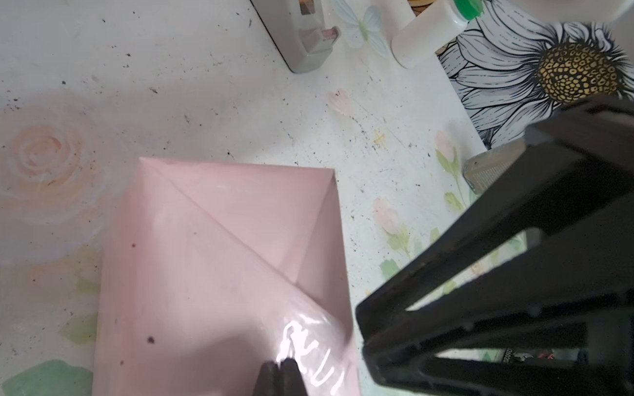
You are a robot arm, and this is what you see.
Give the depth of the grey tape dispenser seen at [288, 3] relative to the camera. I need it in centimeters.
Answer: The distance between the lens and the grey tape dispenser seen at [288, 3] is 31.3 centimeters.
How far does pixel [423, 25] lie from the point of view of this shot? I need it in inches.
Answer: Relative to the camera, pixel [423, 25] sits at a depth of 17.5 inches.
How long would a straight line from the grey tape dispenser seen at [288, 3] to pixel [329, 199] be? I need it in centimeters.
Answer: Pixel [329, 199] lies at a distance from the grey tape dispenser seen at [288, 3] of about 25.2 centimeters.
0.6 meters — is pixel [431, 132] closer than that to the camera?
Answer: Yes.
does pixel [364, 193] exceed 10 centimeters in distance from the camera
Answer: Yes.
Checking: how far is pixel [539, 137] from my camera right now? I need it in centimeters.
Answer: The distance between the lens and pixel [539, 137] is 11.8 centimeters.
